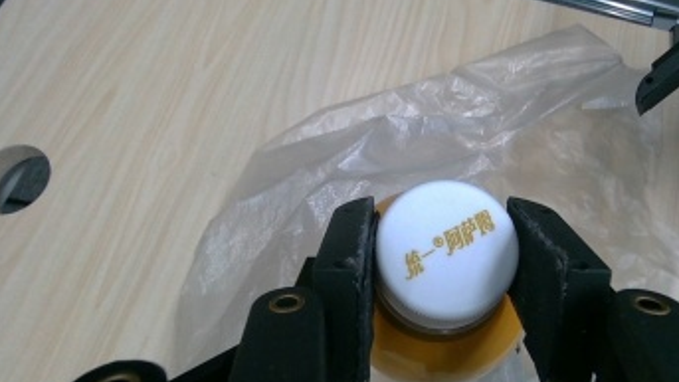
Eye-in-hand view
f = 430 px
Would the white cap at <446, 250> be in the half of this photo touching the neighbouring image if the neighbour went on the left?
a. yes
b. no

b

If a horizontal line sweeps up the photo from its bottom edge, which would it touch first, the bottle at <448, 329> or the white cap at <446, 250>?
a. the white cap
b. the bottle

b

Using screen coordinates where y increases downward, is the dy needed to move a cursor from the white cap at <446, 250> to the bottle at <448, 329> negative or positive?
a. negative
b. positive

b

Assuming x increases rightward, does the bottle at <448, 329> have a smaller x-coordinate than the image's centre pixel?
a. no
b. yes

a

